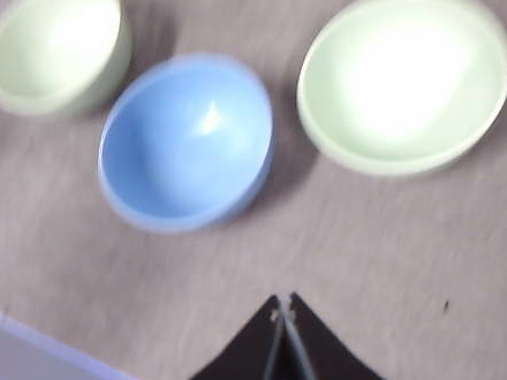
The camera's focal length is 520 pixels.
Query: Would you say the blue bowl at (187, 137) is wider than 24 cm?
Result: No
